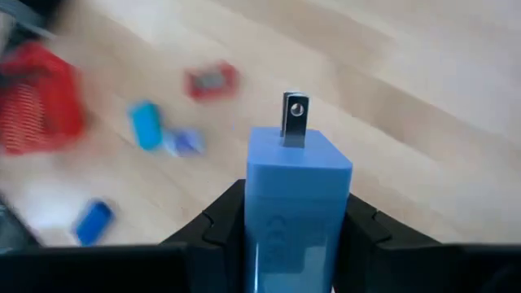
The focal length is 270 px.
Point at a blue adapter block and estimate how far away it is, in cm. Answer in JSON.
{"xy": [297, 176], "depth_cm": 6.9}
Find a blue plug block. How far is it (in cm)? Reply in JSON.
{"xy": [93, 225], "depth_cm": 38.3}
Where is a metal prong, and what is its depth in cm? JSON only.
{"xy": [295, 107], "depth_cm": 9.3}
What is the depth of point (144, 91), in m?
0.393
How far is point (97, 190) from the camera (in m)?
0.408
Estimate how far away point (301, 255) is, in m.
0.075
